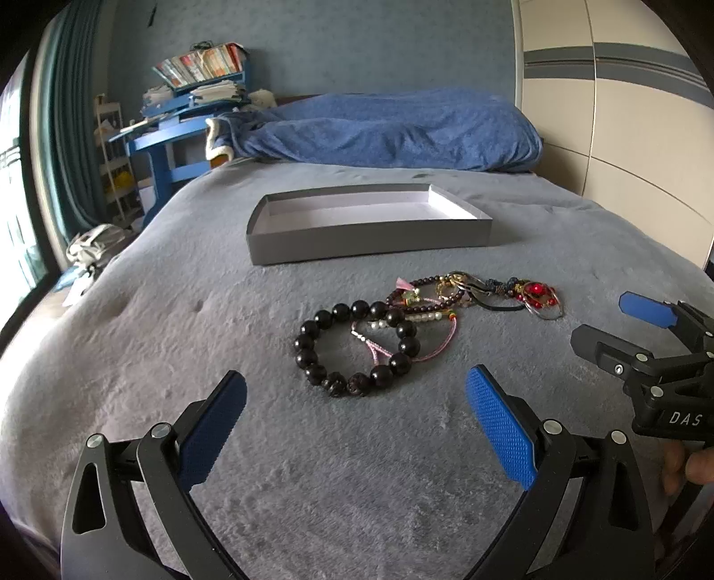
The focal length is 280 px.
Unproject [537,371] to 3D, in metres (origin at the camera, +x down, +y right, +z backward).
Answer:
(0.053, 0.125, -0.156)

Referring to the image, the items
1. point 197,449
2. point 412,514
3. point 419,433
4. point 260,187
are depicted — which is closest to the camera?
point 197,449

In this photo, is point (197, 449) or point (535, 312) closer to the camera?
point (197, 449)

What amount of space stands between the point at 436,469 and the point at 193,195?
669mm

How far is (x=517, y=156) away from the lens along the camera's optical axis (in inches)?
33.20

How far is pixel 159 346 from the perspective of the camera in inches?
7.08

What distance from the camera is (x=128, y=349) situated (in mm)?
170

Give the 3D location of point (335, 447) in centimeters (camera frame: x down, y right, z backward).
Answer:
(7.7, -1.1, -12.4)

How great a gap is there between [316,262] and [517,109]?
1.257 m

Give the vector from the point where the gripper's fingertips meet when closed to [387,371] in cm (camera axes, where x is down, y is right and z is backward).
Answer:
(1.0, 1.8, -2.6)

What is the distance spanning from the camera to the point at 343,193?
431 millimetres

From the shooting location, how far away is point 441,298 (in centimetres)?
23.0

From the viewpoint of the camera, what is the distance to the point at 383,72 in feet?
4.404

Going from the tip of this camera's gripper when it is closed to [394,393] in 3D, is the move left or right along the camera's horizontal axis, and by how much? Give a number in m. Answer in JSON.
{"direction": "right", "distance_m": 0.022}

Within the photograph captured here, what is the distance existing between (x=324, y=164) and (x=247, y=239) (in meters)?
0.780

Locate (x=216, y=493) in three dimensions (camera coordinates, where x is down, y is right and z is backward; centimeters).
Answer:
(9.7, -6.9, -9.5)

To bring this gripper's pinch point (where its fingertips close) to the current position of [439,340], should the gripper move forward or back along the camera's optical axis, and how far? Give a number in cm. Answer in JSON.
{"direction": "forward", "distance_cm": 5.8}

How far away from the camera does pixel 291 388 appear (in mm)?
157

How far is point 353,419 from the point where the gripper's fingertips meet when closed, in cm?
3.4

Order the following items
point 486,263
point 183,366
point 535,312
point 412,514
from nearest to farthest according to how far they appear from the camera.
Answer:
point 412,514, point 183,366, point 535,312, point 486,263

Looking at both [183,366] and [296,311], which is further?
[296,311]

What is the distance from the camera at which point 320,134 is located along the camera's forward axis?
919 millimetres

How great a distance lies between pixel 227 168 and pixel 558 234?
2.893 feet

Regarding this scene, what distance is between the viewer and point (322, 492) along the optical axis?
0.337 feet

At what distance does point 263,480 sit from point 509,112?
1.329 m

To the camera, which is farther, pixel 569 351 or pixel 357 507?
pixel 569 351

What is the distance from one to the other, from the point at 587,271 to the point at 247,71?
73.54 inches
